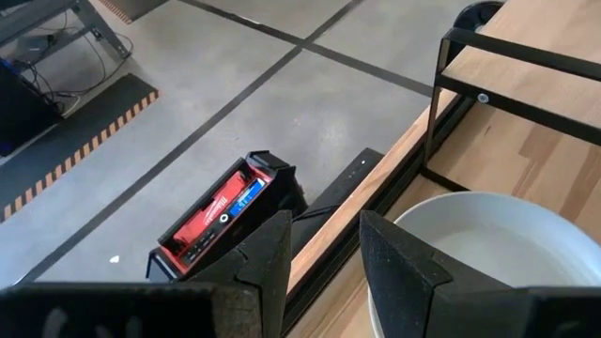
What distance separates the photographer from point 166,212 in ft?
4.827

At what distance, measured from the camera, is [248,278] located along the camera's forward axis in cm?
6.0

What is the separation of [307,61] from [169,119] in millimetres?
924

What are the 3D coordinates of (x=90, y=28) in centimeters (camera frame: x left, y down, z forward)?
(162.5, -109.7, 230.9)

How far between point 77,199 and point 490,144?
1.968 metres

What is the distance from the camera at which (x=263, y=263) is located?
0.219 ft

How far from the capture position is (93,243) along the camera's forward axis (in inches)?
57.71

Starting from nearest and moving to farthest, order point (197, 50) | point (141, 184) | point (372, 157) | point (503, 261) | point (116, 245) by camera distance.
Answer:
point (503, 261) → point (372, 157) → point (116, 245) → point (141, 184) → point (197, 50)

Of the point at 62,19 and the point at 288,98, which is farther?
the point at 62,19

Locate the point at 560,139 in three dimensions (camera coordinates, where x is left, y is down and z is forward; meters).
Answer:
(-0.281, -0.035, 0.328)

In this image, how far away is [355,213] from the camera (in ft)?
1.031

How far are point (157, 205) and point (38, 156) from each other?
111.2 centimetres

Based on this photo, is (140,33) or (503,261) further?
(140,33)

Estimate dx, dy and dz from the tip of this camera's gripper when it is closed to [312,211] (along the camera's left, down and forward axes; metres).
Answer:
(-0.015, 0.082, 0.662)

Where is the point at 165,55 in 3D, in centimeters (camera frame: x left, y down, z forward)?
(103.9, -88.0, 229.8)

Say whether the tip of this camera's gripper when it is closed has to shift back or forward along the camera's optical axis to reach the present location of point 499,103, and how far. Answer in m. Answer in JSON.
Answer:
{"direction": "forward", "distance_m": 0.096}

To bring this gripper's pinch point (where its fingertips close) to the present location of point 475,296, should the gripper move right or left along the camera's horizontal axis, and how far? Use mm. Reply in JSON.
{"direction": "right", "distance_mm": 17}

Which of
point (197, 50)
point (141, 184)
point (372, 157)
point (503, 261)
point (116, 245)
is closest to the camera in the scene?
point (503, 261)

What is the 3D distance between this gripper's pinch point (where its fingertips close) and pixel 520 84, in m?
0.178

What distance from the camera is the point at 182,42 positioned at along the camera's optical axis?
2352 mm

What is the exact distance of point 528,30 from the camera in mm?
225

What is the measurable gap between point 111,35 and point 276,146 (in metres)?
1.852

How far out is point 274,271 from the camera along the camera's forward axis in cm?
6.9

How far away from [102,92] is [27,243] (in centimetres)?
115.3

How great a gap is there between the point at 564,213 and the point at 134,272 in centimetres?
148.9

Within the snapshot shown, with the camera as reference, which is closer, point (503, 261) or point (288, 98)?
point (503, 261)

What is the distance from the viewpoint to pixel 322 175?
139.3cm
